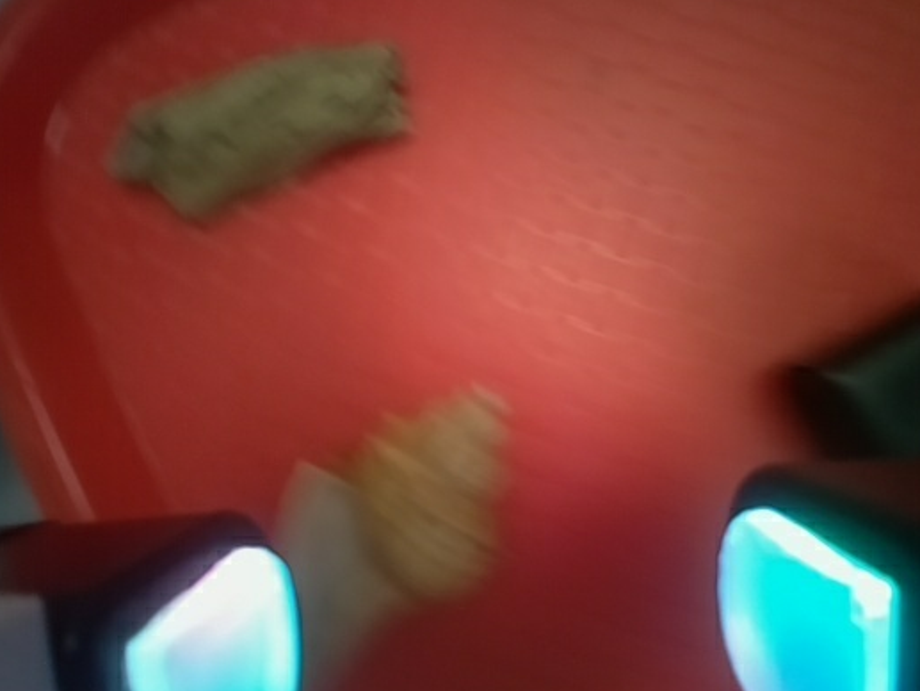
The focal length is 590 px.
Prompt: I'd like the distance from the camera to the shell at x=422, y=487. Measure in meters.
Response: approximately 0.10 m

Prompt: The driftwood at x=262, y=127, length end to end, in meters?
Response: approximately 0.07 m

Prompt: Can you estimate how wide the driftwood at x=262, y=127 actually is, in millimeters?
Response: approximately 24 mm

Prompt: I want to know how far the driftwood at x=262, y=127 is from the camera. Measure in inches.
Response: approximately 5 in

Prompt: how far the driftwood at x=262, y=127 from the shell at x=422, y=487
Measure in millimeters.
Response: approximately 81 mm

